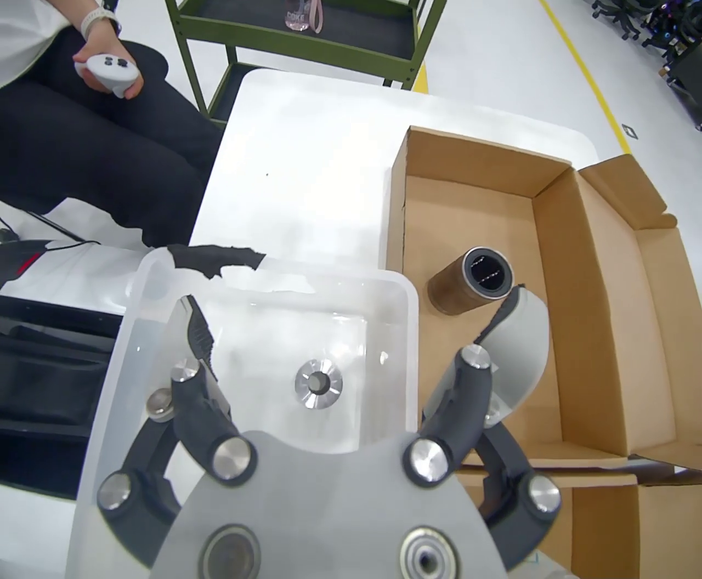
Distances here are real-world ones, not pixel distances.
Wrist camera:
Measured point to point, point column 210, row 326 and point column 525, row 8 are 3118 millimeters apart.
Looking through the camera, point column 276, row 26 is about 711 millimeters away.
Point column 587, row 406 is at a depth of 235 millimeters.
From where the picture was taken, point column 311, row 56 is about 672 millimeters away.
